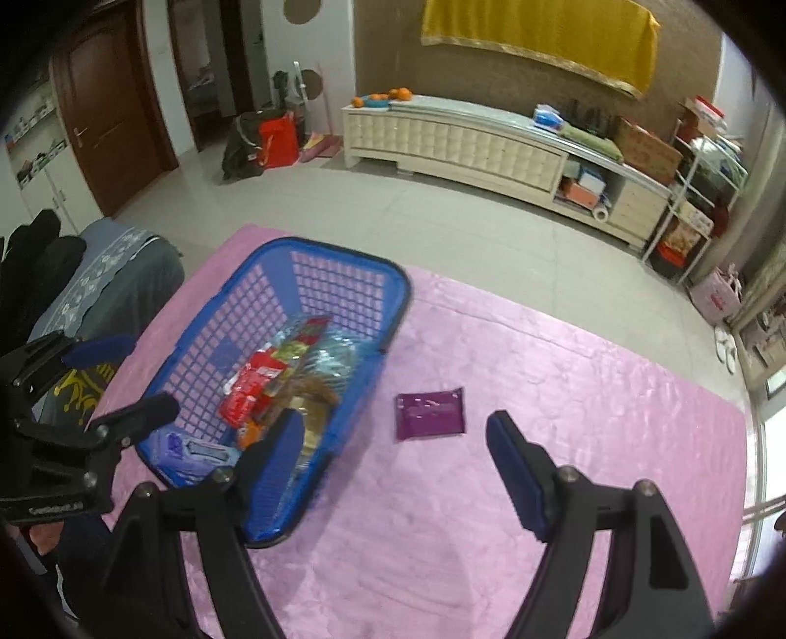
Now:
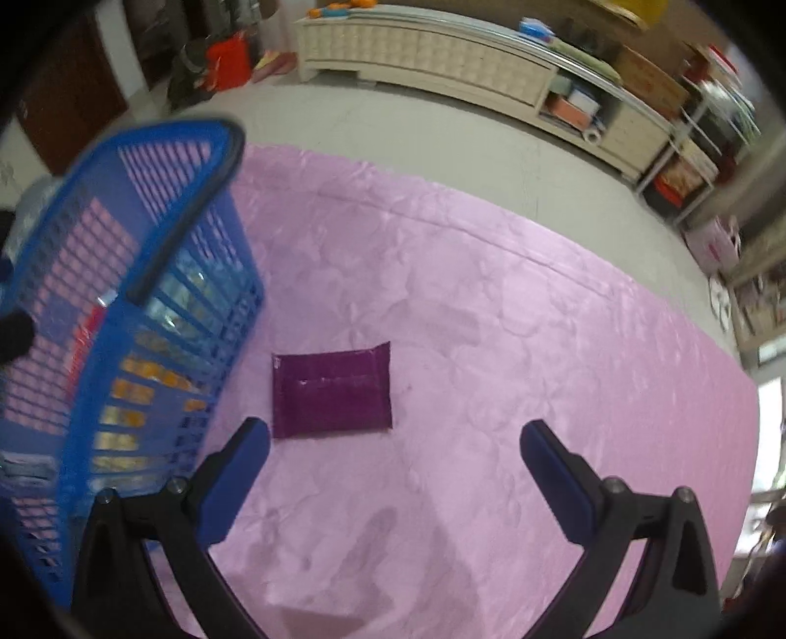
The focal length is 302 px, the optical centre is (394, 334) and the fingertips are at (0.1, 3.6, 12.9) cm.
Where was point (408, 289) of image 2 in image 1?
[470, 358]
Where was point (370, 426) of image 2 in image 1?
[452, 433]
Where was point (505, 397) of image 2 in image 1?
[526, 418]
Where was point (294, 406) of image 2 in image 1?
[409, 422]
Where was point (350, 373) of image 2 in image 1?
[441, 404]
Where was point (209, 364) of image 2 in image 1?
[356, 395]
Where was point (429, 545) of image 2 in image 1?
[486, 504]
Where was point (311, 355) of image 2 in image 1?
[418, 394]
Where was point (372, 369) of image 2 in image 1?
[453, 402]
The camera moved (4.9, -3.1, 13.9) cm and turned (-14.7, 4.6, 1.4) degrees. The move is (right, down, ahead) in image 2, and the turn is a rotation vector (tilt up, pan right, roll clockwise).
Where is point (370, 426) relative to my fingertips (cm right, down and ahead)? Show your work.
Match in image 1: (452, 433)
Lens distortion: small
With the camera's turn undone = (452, 433) rotated by (14.7, -4.6, -1.4) degrees = (426, 350)
Parallax in y = 350 - 426 = -76 px
Pixels from centre = 350 - 334 = 16 px
Depth = (focal length × move down - pixels from centre × move ahead) / parallax = (302 × (-3.1) - 16 × 13.9) / (-76) = (-936.2 - 222.4) / (-76) = -1158.6 / (-76) = 15.2 cm
Right of the camera ≈ -1.3 cm
Down from the camera ≈ 4.9 cm
Offset = (right, down, depth) - fingertips = (-1.3, 4.9, 15.2) - (0.1, 3.6, 12.9) = (-1.4, 1.3, 2.3) cm
Between the fingers? no
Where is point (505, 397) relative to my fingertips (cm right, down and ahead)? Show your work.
Match in image 1: (526, 418)
Lens distortion: too large to triangulate
Depth by eye ≈ 17.5 cm
Right of the camera ≈ 6.9 cm
Down from the camera ≈ 3.9 cm
Offset = (right, down, depth) - fingertips = (6.9, 3.9, 17.5) - (0.1, 3.6, 12.9) = (6.8, 0.3, 4.6) cm
Between the fingers? no
